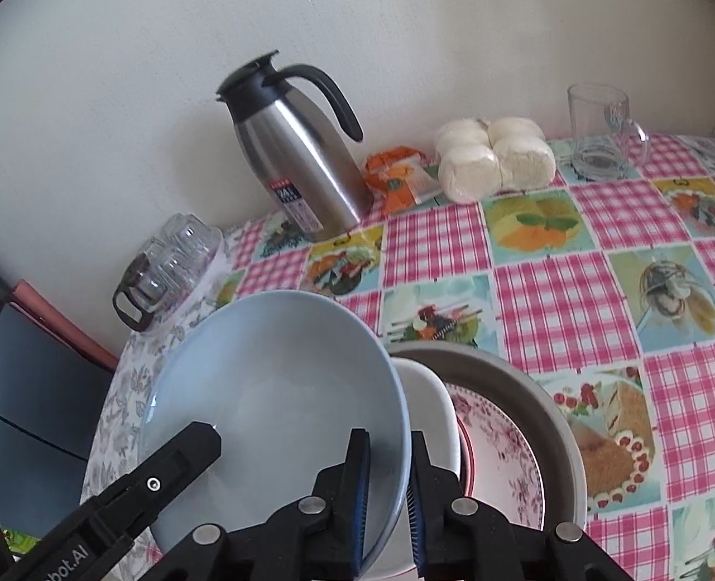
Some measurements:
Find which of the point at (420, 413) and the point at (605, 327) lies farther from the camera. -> the point at (605, 327)
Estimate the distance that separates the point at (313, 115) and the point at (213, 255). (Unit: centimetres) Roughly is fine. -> 36 cm
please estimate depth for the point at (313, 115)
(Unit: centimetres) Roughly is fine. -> 40 cm
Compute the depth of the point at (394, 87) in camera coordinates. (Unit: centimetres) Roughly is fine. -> 47 cm
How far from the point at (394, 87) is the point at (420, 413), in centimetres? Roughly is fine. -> 50 cm
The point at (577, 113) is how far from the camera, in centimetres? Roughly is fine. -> 31 cm
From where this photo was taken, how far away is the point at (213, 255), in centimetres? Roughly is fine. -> 64 cm
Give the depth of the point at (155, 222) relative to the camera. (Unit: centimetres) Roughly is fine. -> 72 cm
